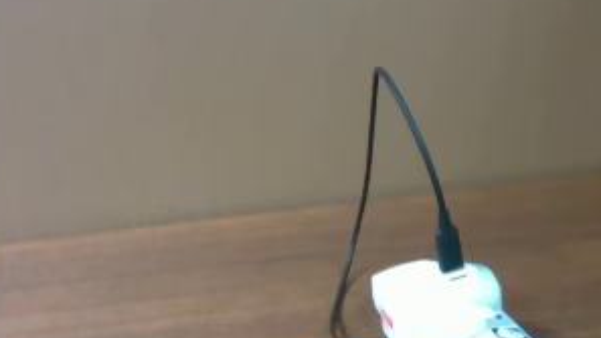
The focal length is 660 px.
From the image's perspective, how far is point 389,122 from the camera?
2.004ft

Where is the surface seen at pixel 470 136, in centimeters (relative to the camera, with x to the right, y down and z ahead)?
(16.3, -3.1, 61.2)

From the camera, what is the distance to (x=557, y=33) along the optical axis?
1.874 feet

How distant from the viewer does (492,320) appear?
0.369 metres

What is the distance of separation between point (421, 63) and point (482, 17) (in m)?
0.068

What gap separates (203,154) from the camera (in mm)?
632

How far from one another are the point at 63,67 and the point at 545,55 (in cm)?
42.3

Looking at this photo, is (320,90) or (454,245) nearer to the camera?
(454,245)

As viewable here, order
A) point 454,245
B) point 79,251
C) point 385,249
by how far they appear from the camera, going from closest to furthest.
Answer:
point 454,245 < point 385,249 < point 79,251

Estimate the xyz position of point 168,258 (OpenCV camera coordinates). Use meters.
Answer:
(-0.108, 0.077, 0.585)

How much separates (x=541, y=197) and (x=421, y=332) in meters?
0.280

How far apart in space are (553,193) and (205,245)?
0.318 m

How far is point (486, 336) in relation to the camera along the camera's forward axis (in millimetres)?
357

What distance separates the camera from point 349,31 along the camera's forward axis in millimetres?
583

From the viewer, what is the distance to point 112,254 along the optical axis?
2.007 ft

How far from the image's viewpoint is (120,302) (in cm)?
52.7

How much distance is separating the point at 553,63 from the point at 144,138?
14.94 inches

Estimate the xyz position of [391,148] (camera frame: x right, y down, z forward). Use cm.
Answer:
(8.8, -1.9, 62.1)

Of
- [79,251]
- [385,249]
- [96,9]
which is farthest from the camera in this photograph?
[79,251]

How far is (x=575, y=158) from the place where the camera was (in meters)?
0.614

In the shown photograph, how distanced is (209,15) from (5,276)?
0.281 metres

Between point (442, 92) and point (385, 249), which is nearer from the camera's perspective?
point (385, 249)
